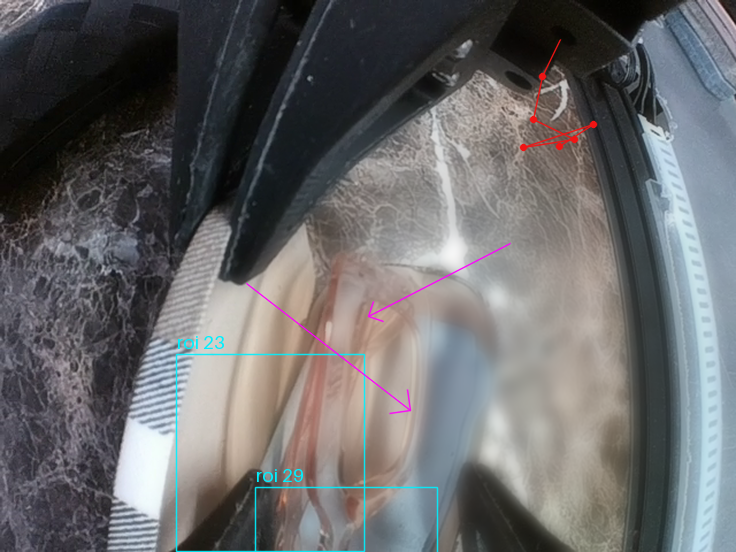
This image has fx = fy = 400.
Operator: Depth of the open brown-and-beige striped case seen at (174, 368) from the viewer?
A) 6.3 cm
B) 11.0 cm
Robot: A
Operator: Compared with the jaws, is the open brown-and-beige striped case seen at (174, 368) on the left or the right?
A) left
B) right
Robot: A
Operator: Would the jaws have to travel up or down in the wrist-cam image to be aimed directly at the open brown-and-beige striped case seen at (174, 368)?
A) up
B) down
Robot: A
